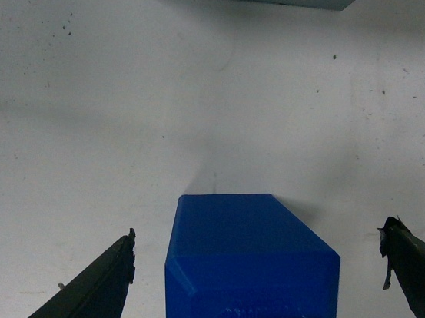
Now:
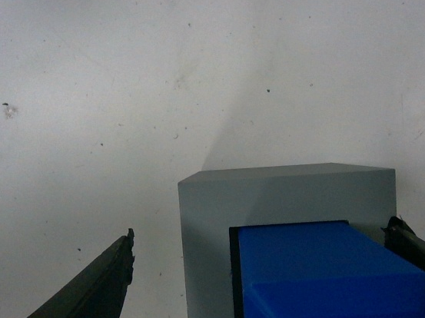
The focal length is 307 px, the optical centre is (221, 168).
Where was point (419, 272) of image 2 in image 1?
on the gripper
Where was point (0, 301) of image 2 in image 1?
out of view
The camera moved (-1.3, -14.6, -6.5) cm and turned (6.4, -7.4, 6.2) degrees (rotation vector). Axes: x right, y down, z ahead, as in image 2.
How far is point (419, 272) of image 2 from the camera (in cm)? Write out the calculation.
Same point in image 1: it moves with the camera, so can't triangulate
Depth by eye: about 7.5 cm
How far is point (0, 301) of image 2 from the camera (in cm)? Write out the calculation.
Same point in image 1: out of view, so can't triangulate
Depth by eye: about 20.4 cm
